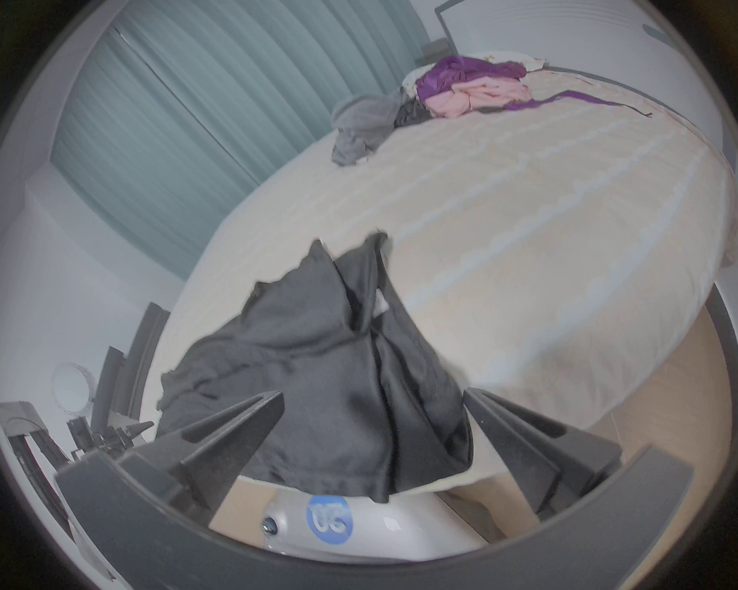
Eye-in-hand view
[request] depth from camera for the surface at (470, 161)
Answer in centimeters.
[reply] 21.3 centimeters
[request] Work out whether the surface at (489, 339) or the surface at (275, 145) is the more distant one.
[reply] The surface at (275, 145)
[request] Of the surface at (481, 350) and the surface at (208, 332), which is a longer way from the camera?
[reply] The surface at (208, 332)
[request] For the log: distance between the surface at (275, 145) and the surface at (489, 339)? Answer in centimeters.
[reply] 176.2 centimeters
